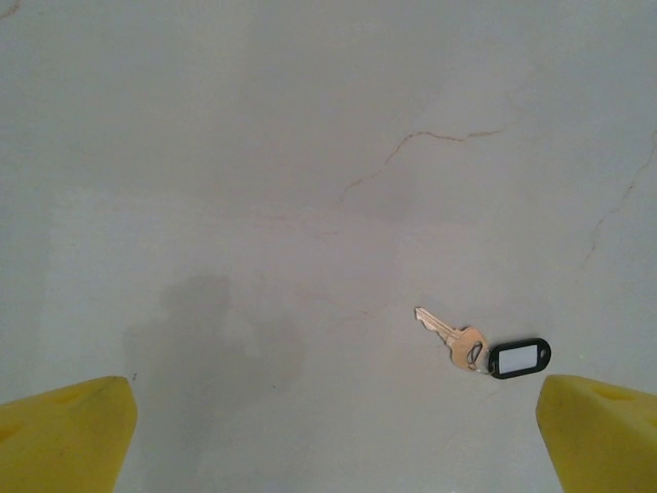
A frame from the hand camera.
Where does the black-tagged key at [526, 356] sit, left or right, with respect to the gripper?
Right

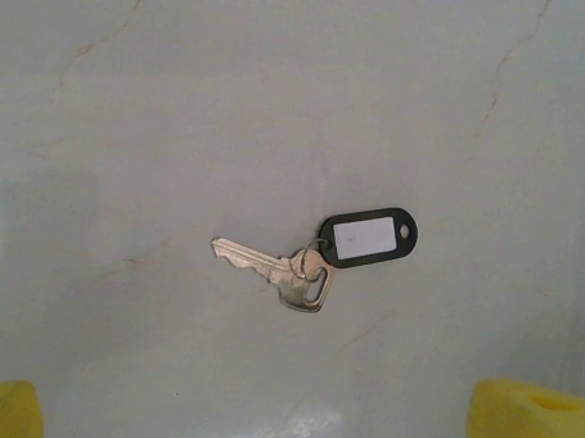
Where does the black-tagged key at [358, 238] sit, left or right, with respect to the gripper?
Right

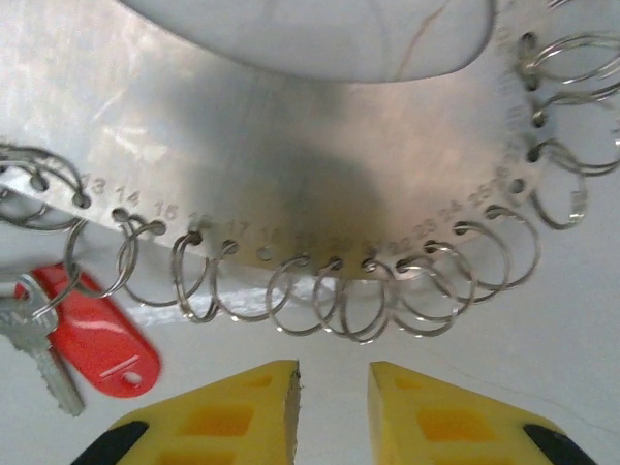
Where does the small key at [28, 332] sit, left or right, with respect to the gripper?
Left

